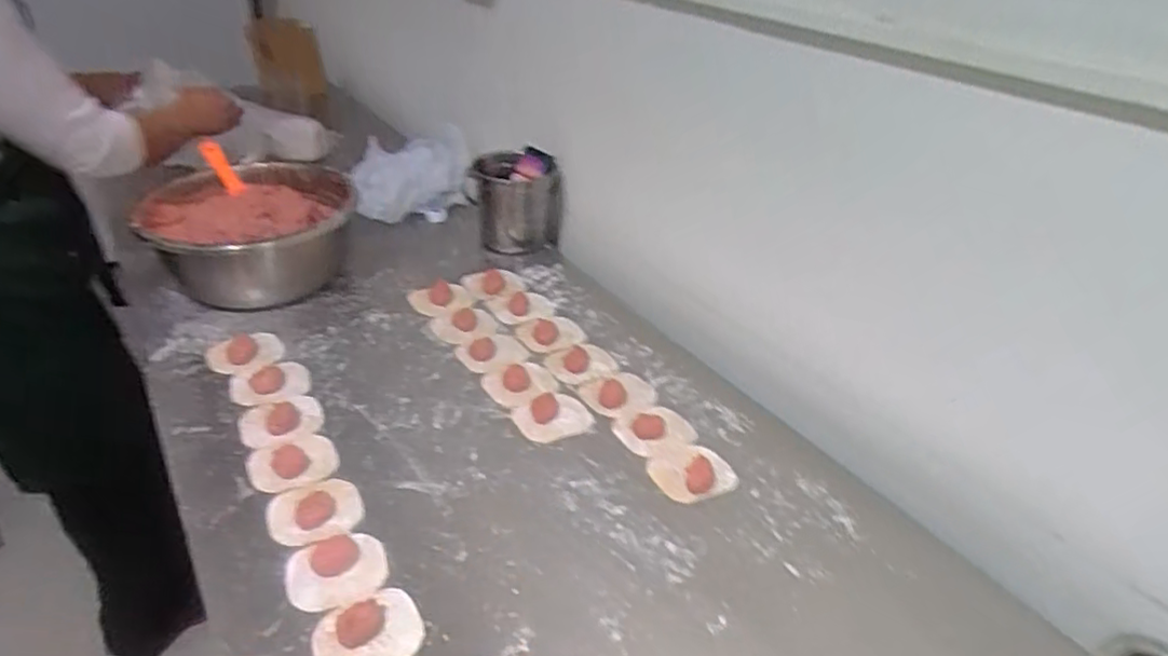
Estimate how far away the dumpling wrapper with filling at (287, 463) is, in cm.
72.2
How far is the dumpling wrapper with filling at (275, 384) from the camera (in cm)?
82.7
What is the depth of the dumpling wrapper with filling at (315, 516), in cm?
67.5
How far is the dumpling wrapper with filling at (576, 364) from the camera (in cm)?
88.8
